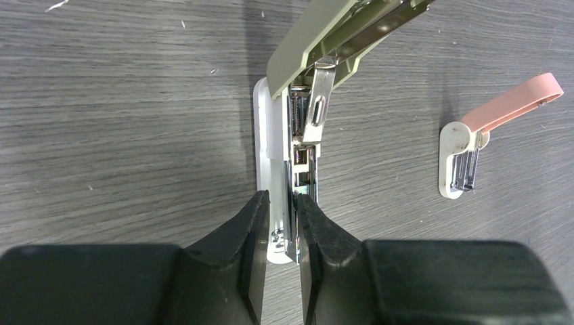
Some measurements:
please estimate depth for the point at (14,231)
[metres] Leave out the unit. 0.115
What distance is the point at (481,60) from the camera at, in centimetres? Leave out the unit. 26.0
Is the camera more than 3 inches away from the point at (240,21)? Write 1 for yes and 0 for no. 1
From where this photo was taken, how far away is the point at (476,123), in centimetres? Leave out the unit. 21.6
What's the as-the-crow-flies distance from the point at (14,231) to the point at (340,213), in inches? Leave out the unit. 6.6
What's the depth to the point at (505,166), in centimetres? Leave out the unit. 30.1
